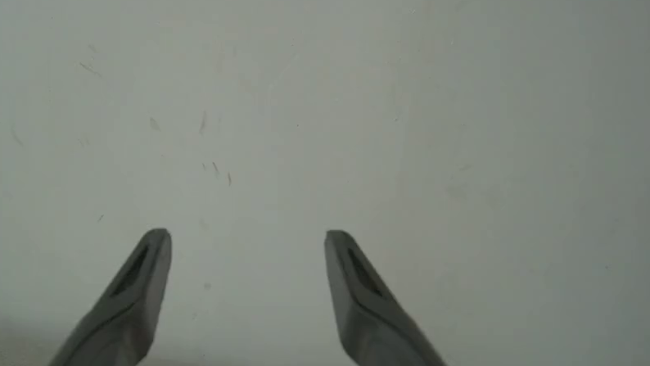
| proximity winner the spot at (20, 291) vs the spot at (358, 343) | the spot at (358, 343) |
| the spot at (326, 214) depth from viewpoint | 50 centimeters |
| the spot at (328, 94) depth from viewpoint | 47 centimeters |
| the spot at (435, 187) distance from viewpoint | 50 centimeters |
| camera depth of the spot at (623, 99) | 49 centimeters |
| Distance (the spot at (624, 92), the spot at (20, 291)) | 81 centimeters |
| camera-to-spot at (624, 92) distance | 49 centimeters |
